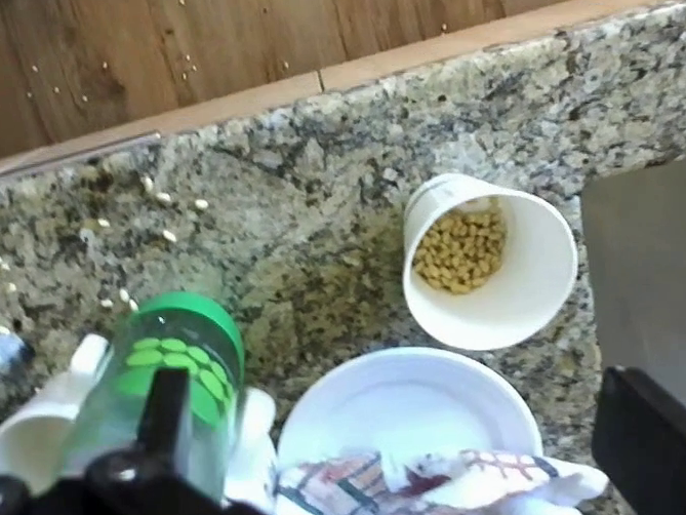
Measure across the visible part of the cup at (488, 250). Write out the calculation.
Physical span: about 10.7 cm
Opposite edges: (460, 348), (507, 187)
Span in the image = sqrt((507 - 460)^2 + (348 - 187)^2) = 168 px
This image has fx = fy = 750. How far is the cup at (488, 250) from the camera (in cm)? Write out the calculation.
Depth = focal length * physical span / span in the image = 750 * 10.7 / 168 = 47.8 cm
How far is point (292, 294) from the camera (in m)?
0.509
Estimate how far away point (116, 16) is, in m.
1.290
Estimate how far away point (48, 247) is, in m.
0.512
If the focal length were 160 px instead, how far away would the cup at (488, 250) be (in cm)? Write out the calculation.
Depth = focal length * physical span / span in the image = 160 * 10.7 / 168 = 10.2 cm
